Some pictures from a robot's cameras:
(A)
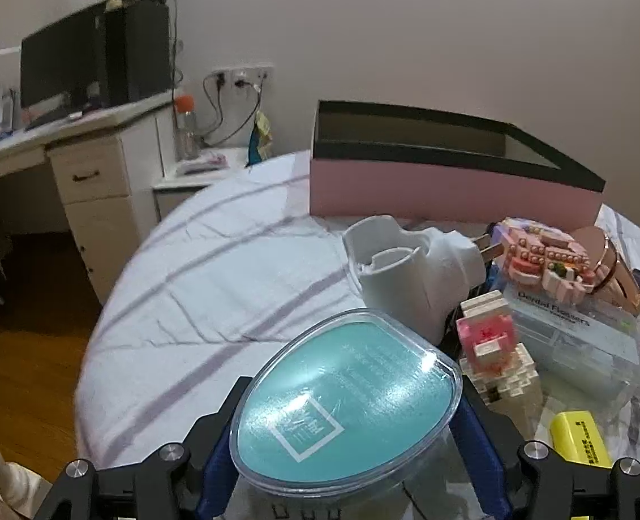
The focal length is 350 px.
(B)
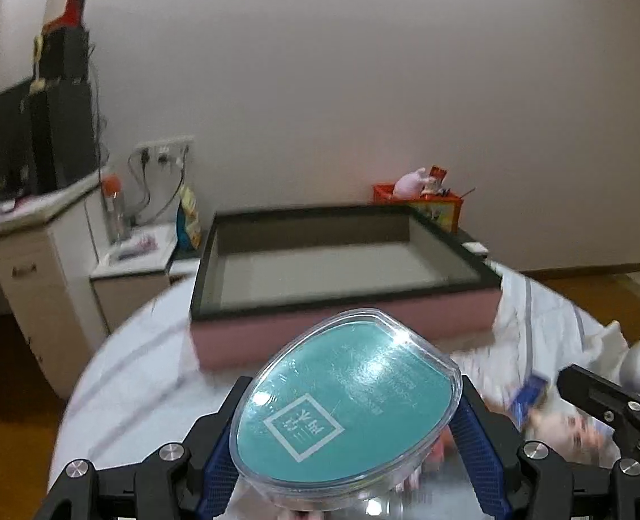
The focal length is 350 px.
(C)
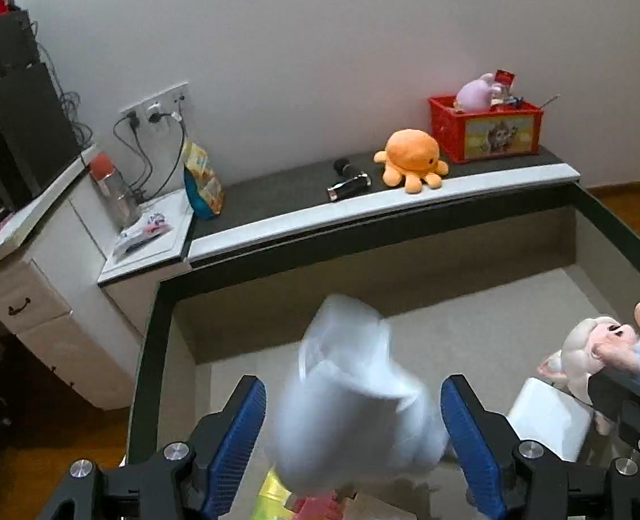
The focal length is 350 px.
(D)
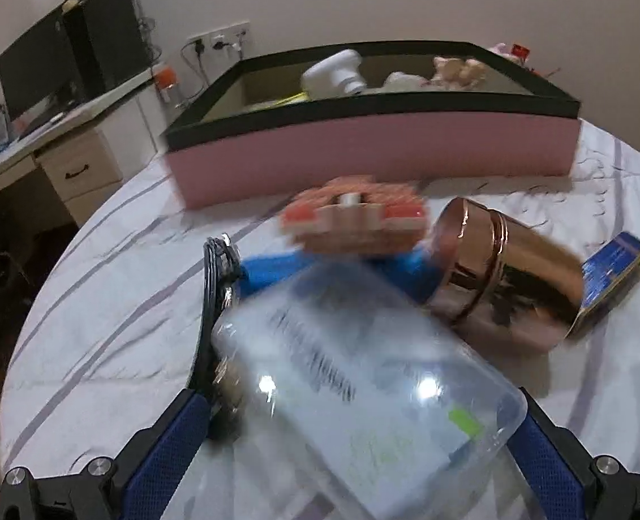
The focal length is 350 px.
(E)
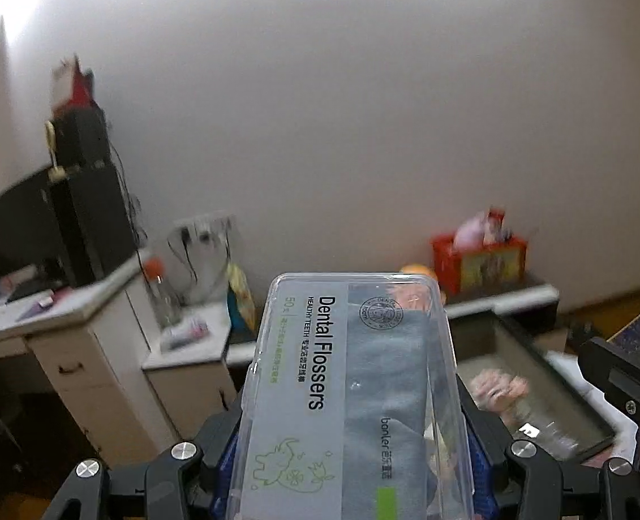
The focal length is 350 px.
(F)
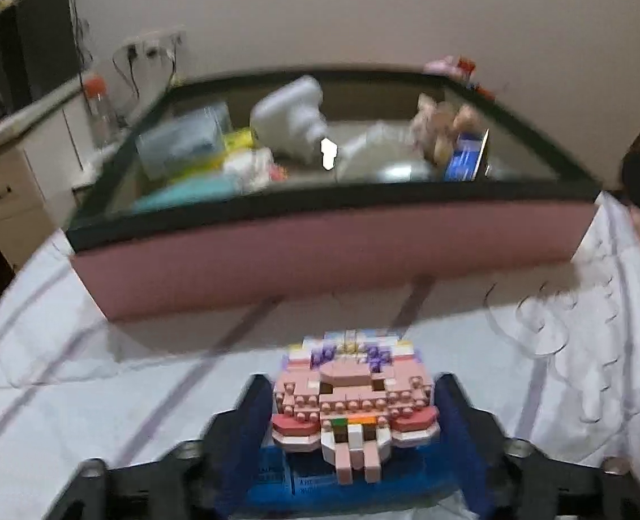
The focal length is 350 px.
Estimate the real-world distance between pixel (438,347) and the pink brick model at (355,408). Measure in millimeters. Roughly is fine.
67 millimeters.
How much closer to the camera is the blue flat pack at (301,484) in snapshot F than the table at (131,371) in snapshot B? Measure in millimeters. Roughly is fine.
164 millimeters.
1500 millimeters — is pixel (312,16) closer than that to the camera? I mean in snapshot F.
Yes.
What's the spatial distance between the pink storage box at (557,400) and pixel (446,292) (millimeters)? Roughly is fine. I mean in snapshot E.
963 millimeters.
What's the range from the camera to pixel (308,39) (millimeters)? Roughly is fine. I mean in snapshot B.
1129 millimeters.
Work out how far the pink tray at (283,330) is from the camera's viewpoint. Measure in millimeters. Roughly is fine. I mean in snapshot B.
262 millimeters.
